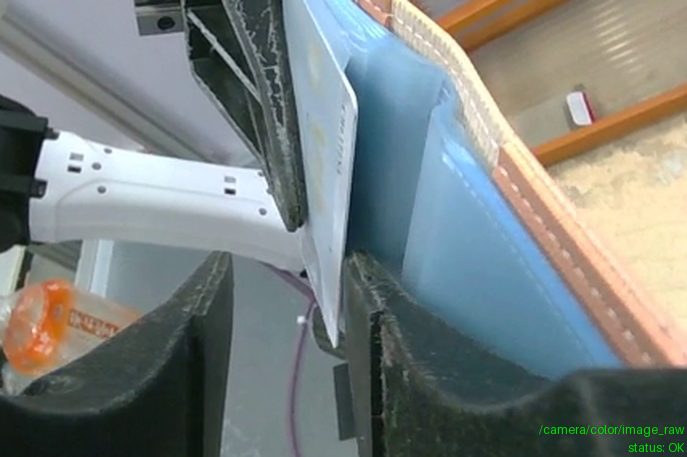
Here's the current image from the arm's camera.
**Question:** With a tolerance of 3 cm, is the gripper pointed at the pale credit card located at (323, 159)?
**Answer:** Yes

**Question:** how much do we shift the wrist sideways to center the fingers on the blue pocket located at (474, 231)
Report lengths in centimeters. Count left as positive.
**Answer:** -3.0

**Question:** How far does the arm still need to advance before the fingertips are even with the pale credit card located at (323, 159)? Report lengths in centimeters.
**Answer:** 1.6

